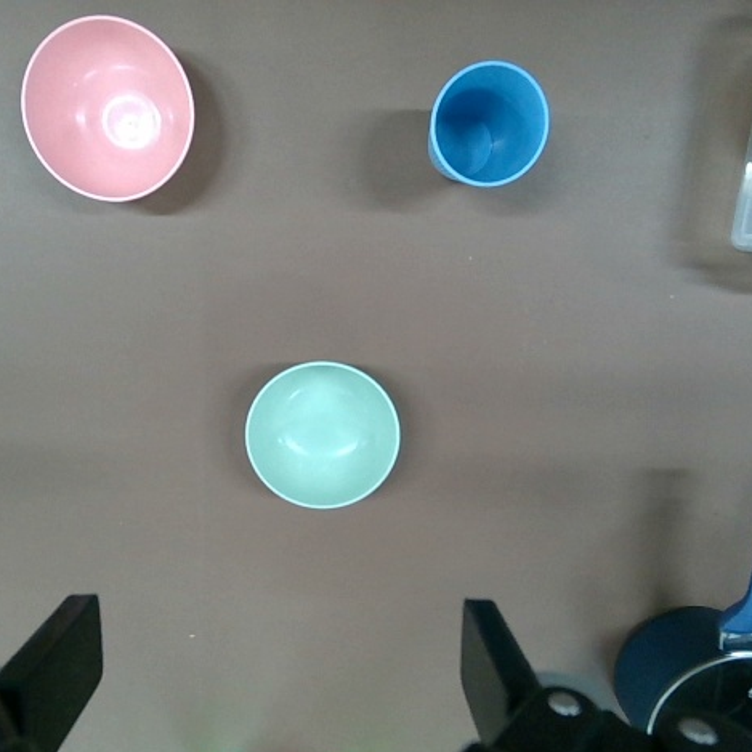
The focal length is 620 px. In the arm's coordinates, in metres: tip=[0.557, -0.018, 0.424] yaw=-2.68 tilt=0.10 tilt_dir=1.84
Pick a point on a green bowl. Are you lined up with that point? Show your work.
Green bowl: at (321, 425)
Where the gripper would land: (319, 359)
Offset right in the picture ~ 0.001 m
Offset up in the picture ~ -0.066 m
Picture right, in the arm's axes = (cos(yaw), sin(yaw)) = (cos(-2.68), sin(-2.68)) = (-0.895, -0.445)
Picture up, in the arm's axes = (-sin(yaw), cos(yaw)) = (0.445, -0.895)
Move = offset right * picture right + offset up * picture up = 0.001 * (-0.895, -0.445) + (-0.066) * (0.445, -0.895) = (-0.030, 0.059) m
Goal = tip + move = (0.557, -0.018) + (-0.030, 0.059) = (0.527, 0.041) m
Distance to move = sqrt((-0.030)**2 + 0.059**2) = 0.066 m
Lined up (within 0.02 m)? 0.066 >= 0.02, so no
